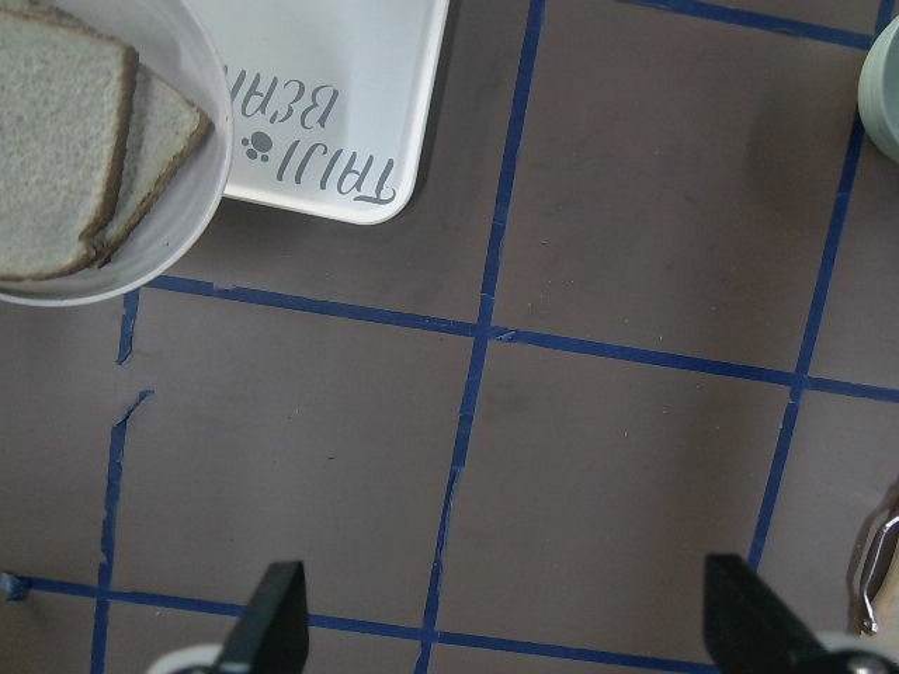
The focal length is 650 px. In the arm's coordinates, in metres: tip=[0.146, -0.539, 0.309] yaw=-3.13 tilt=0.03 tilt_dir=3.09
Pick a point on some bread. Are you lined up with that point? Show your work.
Bread: at (66, 77)
Where the gripper would land: (457, 377)
Offset right in the image: about -0.191 m
Offset up in the image: about 0.173 m
Image right, in the arm's axes = (cos(yaw), sin(yaw)) = (cos(-3.13), sin(-3.13)) = (-1.000, -0.012)
Image up, in the arm's axes = (-sin(yaw), cos(yaw)) = (0.012, -1.000)
Move = offset right * image right + offset up * image up = -0.191 * (-1.000, -0.012) + 0.173 * (0.012, -1.000) = (0.193, -0.171) m
Goal = tip + move = (0.146, -0.539) + (0.193, -0.171) = (0.339, -0.710) m
Length of the move = sqrt(0.193^2 + (-0.171)^2) = 0.258 m
Lined up (within 0.02 m)? 0.258 >= 0.02, so no
